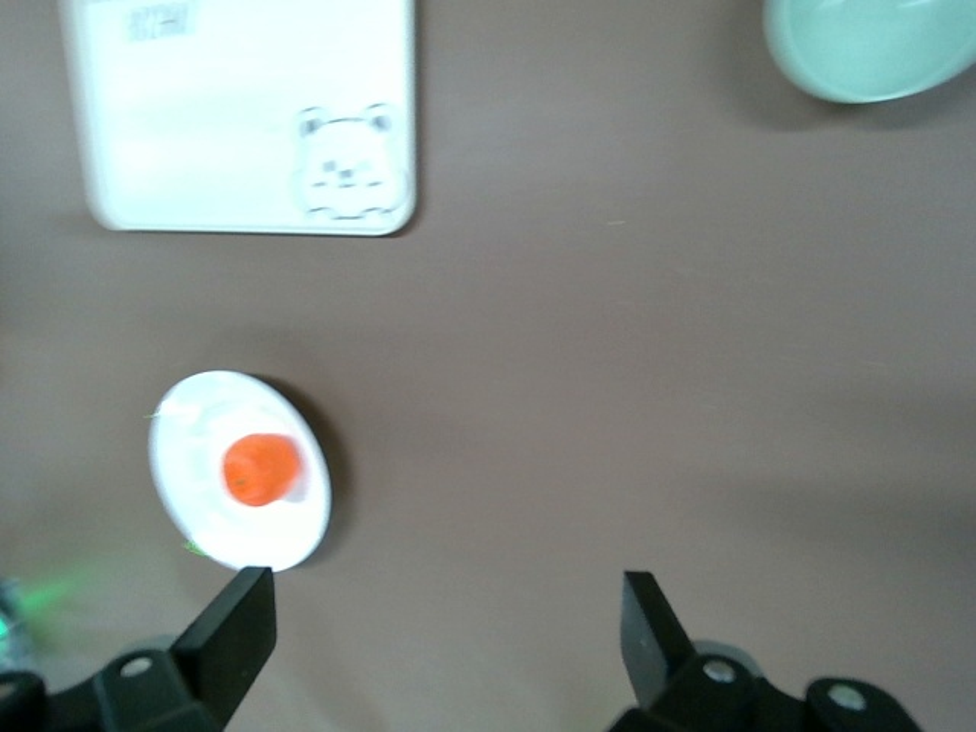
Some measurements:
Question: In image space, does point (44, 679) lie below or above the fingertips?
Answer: Point (44, 679) appears below the fingertips in the frame.

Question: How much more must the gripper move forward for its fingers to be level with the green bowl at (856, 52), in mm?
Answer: 250 mm from the fingertips.

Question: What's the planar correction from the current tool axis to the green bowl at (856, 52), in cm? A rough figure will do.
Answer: Shift 25 cm to the right and 24 cm up.

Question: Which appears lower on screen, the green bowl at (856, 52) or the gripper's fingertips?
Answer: In the photo, the gripper's fingertips appear lower than the green bowl at (856, 52).

